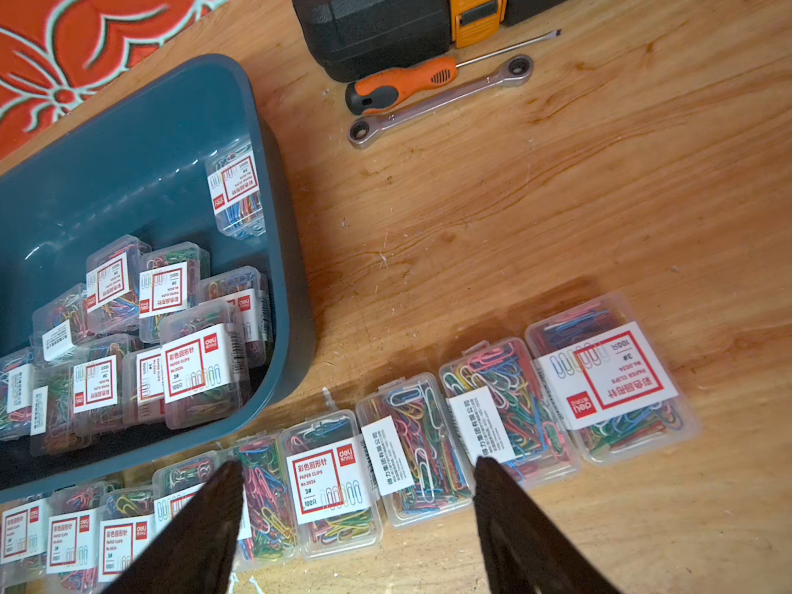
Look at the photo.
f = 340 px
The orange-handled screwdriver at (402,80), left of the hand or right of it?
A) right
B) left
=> A)
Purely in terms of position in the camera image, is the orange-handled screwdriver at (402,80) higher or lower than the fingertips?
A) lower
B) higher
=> B)
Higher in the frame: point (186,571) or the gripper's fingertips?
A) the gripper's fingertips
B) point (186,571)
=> A)
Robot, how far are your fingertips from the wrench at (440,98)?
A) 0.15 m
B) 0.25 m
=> B)
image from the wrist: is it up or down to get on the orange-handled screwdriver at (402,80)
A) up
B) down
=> A)
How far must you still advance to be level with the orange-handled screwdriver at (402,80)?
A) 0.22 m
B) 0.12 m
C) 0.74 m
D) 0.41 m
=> A)
